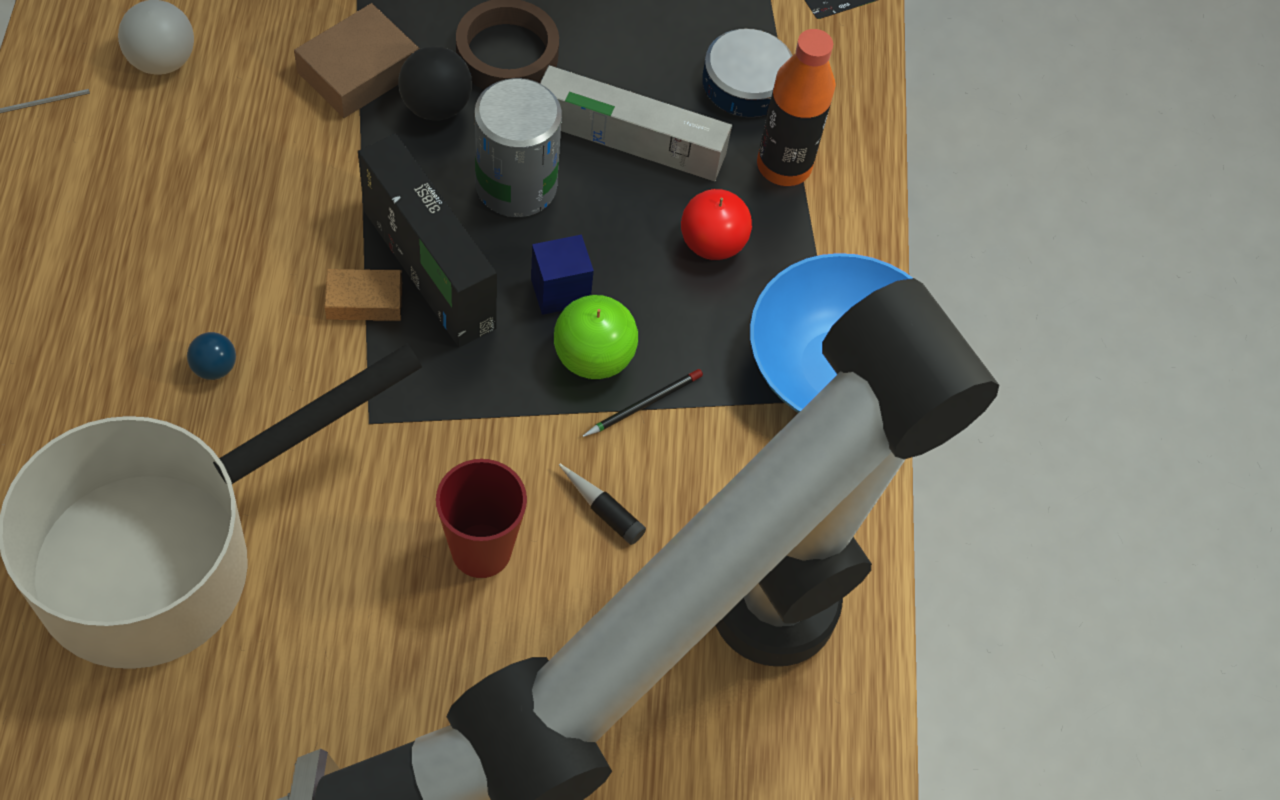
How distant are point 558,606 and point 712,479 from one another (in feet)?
0.564

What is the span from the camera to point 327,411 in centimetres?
129.1

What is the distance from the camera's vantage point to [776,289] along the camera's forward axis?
1459mm

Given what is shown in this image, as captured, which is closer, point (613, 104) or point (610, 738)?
point (610, 738)

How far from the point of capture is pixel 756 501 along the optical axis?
1.053 m

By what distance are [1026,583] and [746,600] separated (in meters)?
0.831

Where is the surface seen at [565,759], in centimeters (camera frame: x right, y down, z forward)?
(-4.7, 22.5, 106.2)

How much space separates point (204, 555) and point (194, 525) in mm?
28

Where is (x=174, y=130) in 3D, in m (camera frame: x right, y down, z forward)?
(-0.423, -0.245, 1.540)

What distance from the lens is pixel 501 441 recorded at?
141.3cm

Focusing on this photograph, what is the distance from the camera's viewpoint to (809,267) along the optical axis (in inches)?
57.88

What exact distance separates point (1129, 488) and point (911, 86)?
2.192 feet

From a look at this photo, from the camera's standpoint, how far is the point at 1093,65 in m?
2.464

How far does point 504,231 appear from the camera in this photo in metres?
1.514

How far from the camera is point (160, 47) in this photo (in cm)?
152.1

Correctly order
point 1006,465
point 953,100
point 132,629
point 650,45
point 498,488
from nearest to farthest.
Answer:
point 132,629, point 498,488, point 650,45, point 1006,465, point 953,100

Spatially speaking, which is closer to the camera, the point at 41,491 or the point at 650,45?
the point at 41,491
